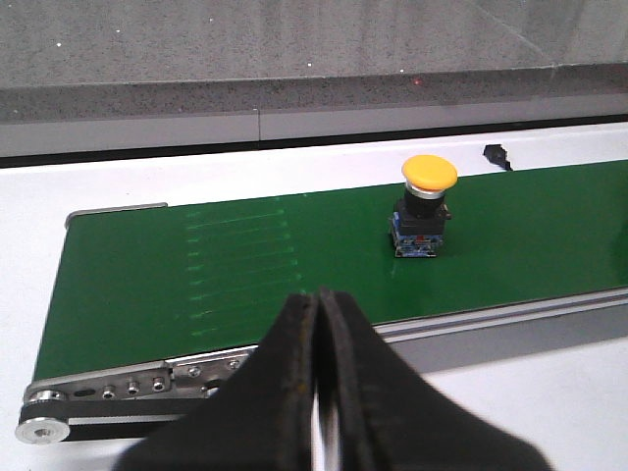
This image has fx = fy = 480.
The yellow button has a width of 0.036 m.
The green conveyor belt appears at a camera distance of 0.345 m.
